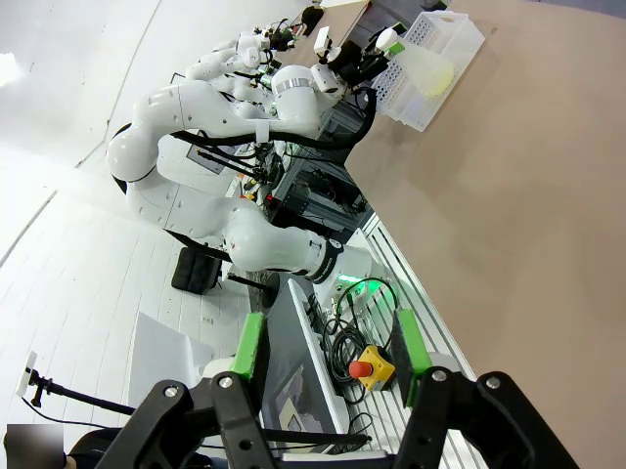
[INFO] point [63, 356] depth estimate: 1.56 m
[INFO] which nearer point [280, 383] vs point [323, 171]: point [280, 383]
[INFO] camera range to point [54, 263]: 2.04 m
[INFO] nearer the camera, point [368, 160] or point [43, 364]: point [368, 160]
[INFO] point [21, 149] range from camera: 2.84 m
